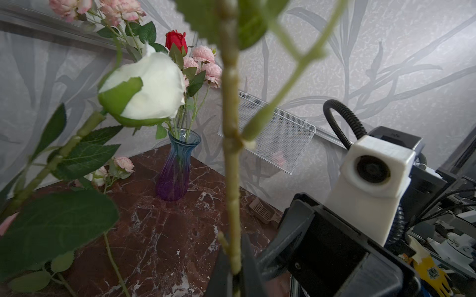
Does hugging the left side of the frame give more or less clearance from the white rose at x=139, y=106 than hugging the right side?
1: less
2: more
1

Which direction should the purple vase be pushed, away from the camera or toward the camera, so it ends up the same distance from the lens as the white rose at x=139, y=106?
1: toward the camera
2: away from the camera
1

